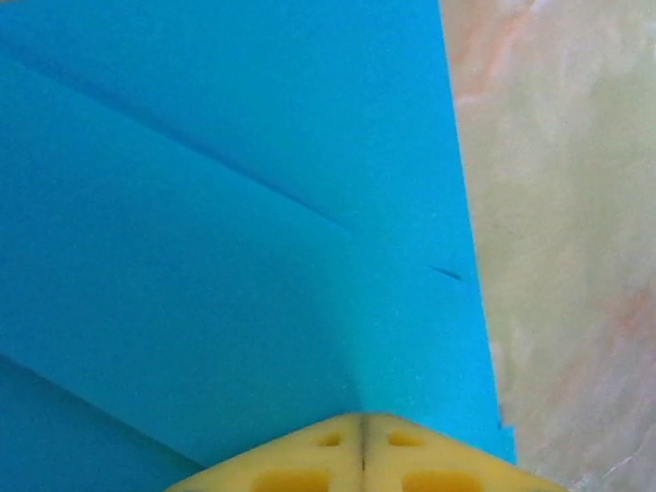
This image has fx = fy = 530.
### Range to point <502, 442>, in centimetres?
12.1 centimetres

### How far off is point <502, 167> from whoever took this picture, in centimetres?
9.9 centimetres

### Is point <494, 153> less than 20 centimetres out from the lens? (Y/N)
Y

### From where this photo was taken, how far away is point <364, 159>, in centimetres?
8.0 centimetres

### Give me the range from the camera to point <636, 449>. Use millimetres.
174 millimetres

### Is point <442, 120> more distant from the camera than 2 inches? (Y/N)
Y

